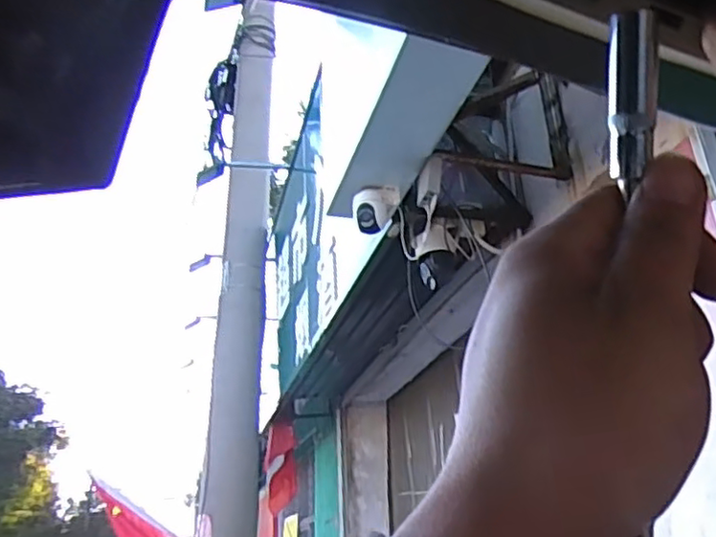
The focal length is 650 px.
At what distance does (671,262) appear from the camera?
0.558 ft

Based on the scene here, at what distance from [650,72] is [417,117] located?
1.650 metres

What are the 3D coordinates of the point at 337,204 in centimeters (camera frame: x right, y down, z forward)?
(-6.1, -20.3, 205.8)

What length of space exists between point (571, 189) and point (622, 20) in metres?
1.940

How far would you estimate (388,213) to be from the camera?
1934 mm

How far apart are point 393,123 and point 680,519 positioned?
1.232 meters

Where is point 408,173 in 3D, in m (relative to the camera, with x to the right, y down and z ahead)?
(0.149, -0.277, 1.887)

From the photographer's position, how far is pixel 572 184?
201.3cm

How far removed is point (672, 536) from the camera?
1441 millimetres

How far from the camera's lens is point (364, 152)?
6.219ft

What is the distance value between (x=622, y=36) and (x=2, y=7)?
0.652ft

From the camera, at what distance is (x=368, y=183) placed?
1.913 m

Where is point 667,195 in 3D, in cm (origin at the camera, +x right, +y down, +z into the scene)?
(9.3, -2.2, 18.7)

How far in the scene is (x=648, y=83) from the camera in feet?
0.627

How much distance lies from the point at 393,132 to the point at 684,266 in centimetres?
171.9

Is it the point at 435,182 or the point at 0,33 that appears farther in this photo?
the point at 435,182

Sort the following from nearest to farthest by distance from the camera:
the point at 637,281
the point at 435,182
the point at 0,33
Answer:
the point at 637,281 < the point at 0,33 < the point at 435,182

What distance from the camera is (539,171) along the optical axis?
2112mm

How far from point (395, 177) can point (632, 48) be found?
1.729 metres

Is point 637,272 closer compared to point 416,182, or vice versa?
point 637,272

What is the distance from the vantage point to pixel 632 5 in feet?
0.682

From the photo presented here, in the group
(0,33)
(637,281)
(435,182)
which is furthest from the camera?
(435,182)

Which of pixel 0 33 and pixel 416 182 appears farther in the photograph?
pixel 416 182
